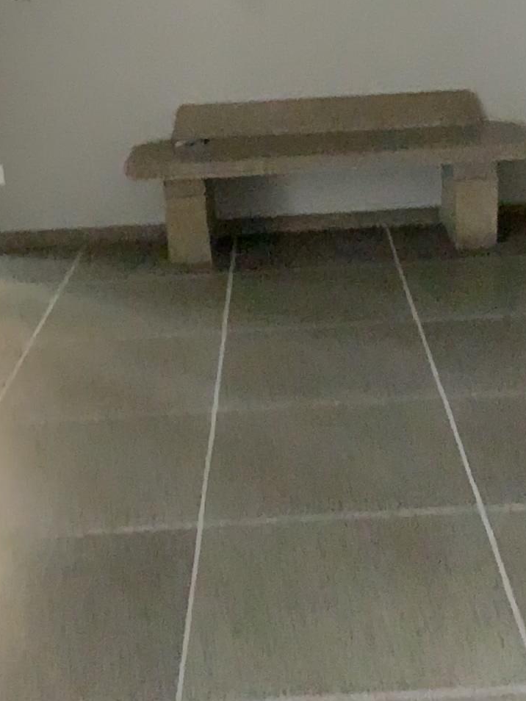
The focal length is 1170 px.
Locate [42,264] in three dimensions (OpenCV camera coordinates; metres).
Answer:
(-0.94, -0.37, 5.01)

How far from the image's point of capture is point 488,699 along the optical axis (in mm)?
2195

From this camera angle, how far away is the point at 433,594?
2528mm

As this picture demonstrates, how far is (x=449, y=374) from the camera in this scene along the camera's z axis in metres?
3.65

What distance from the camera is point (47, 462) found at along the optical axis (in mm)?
3250

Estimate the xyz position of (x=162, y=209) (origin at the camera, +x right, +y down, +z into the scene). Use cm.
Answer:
(-42, -60, 497)

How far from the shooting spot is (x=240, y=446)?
129 inches

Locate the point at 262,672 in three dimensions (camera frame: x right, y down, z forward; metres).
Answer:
(0.00, 0.62, 2.32)

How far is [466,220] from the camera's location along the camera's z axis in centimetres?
466

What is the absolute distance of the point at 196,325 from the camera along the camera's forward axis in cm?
419

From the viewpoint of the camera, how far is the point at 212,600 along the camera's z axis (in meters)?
2.57

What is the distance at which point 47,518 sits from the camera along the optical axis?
2962 mm
